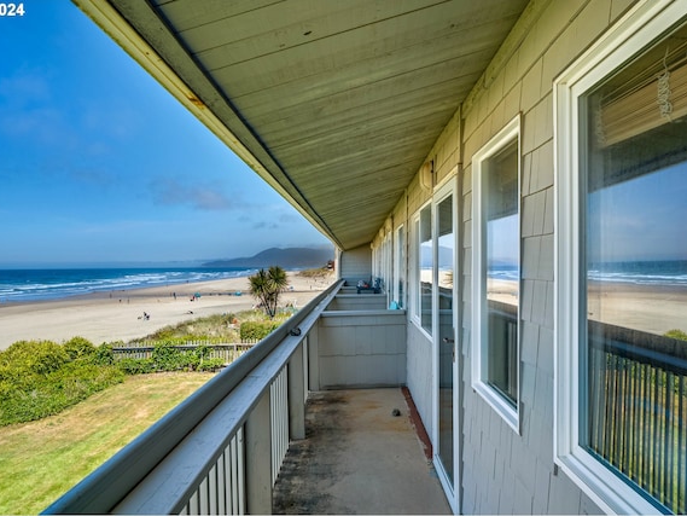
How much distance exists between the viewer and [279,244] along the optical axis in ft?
202

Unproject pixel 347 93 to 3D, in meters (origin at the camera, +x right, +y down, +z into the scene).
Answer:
(0.02, -0.73, 1.66)

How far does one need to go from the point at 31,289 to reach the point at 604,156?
4900cm

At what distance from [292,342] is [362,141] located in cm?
151

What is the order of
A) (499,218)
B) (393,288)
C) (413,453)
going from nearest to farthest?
(499,218), (413,453), (393,288)

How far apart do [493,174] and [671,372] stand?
1315 mm

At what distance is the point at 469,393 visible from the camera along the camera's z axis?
2.15 metres

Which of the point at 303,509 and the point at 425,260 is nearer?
the point at 303,509

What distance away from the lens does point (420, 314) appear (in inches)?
153

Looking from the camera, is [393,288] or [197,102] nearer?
[197,102]

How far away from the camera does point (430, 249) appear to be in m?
3.38

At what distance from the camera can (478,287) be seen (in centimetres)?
201

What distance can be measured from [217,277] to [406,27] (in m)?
59.0

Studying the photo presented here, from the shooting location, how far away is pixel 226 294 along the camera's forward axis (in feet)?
126

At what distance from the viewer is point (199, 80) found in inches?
46.6

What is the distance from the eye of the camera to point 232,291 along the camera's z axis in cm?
4010

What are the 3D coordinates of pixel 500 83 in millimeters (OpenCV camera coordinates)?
(718, -793, 1675)

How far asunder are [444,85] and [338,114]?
576 millimetres

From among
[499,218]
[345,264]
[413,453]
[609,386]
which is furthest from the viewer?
[345,264]

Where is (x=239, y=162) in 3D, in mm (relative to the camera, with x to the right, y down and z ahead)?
(-676, -625, 2467)

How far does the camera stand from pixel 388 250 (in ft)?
23.9

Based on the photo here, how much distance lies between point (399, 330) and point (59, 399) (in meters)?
5.39

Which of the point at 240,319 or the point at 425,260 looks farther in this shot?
the point at 240,319
